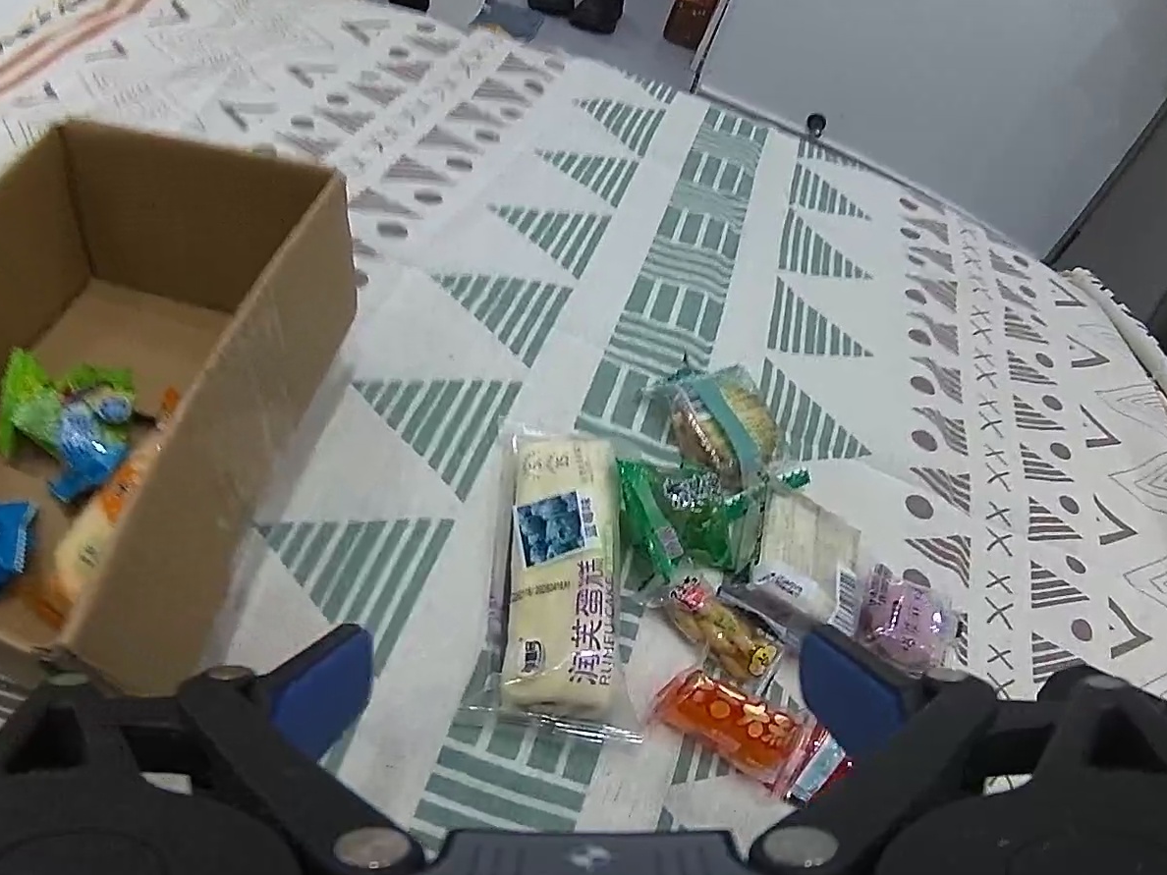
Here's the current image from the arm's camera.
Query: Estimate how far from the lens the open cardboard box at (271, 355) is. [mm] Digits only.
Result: 223
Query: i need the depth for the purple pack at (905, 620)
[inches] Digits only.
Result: 11.7
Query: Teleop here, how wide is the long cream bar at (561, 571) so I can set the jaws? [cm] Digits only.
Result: 4.1
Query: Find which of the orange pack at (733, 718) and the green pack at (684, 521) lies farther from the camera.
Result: green pack
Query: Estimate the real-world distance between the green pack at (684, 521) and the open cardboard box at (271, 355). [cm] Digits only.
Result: 16.8
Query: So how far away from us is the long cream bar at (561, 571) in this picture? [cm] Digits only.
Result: 26.3
